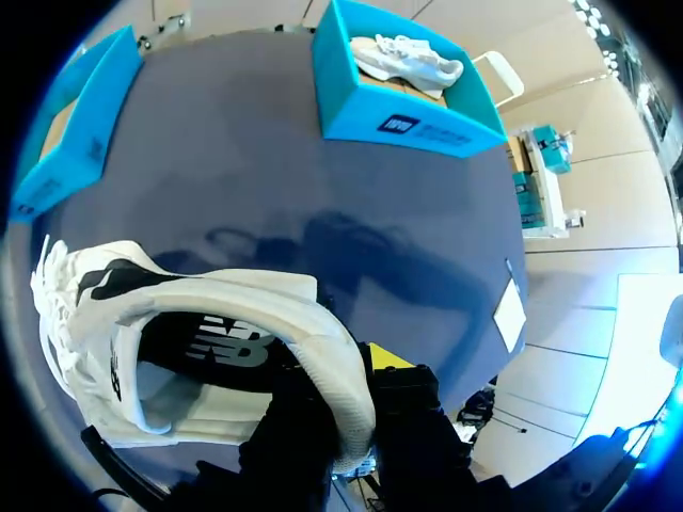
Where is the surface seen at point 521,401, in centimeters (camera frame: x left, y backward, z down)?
(-154.6, -137.3, 130.9)

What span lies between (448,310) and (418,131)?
0.358 meters

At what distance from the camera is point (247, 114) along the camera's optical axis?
27.3 cm

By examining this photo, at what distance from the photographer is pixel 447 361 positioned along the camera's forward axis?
442 mm

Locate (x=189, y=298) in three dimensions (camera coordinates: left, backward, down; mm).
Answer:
(63, -67, 13)

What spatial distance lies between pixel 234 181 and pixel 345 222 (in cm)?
18.1

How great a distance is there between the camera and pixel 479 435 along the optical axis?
1667mm

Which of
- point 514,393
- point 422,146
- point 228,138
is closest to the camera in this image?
point 228,138

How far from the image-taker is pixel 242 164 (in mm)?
276

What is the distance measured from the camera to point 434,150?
0.425m

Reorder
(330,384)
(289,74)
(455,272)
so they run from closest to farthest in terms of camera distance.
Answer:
(330,384) → (289,74) → (455,272)

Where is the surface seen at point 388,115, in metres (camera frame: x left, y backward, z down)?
(-0.048, -0.277, -0.215)

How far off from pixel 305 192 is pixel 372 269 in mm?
161

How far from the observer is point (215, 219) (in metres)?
0.262

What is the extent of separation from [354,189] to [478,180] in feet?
1.216

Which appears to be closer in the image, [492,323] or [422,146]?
[422,146]

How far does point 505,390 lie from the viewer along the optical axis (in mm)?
1574

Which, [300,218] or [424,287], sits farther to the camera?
[424,287]

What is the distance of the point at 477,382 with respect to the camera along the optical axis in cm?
50.4

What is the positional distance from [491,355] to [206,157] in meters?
0.798

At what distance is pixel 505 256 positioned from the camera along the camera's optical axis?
1.810 ft

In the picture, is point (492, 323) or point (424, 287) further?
point (492, 323)

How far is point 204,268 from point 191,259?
23mm
